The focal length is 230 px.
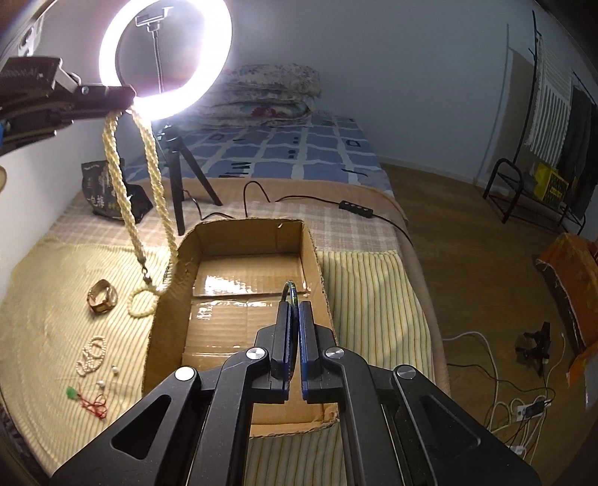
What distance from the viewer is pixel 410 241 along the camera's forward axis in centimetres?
40.9

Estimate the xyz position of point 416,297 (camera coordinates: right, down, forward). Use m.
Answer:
(0.172, 0.068, 0.287)

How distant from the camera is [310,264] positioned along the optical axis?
0.287 metres

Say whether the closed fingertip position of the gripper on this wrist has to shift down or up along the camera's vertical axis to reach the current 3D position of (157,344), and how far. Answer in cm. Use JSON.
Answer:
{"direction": "down", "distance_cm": 5.9}

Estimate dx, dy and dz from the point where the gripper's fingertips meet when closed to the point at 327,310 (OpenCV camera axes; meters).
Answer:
(0.031, 0.022, 0.083)

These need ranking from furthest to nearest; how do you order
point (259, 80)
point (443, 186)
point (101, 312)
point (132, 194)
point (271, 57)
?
point (443, 186) > point (271, 57) > point (259, 80) > point (132, 194) > point (101, 312)

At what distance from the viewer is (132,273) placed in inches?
12.35

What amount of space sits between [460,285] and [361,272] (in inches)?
27.56

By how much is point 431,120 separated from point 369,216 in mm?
1418

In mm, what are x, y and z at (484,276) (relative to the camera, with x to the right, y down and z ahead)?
(843, 122, 755)

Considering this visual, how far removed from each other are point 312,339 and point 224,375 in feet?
0.123

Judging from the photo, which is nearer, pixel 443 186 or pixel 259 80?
pixel 259 80

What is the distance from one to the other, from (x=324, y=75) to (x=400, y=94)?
1.698 feet

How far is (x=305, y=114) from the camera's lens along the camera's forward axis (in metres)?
0.953

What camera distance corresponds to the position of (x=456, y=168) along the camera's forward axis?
55.52 inches

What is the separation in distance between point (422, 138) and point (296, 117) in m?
1.002

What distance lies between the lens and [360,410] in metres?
0.050

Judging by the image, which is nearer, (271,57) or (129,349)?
(129,349)

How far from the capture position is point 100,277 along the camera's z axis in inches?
11.90

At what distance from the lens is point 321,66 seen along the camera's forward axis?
1105 millimetres

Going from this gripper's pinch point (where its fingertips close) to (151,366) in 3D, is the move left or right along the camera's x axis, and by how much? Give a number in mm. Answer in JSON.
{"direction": "left", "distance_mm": 136}

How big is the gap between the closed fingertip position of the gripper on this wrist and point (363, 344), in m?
0.159

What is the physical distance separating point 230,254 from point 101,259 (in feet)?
0.919

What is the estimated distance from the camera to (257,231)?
0.325 metres

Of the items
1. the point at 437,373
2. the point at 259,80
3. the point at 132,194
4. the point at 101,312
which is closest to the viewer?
the point at 437,373

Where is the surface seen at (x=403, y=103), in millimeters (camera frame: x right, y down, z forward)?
(738, -975, 1195)

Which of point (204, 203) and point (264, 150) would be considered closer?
point (204, 203)
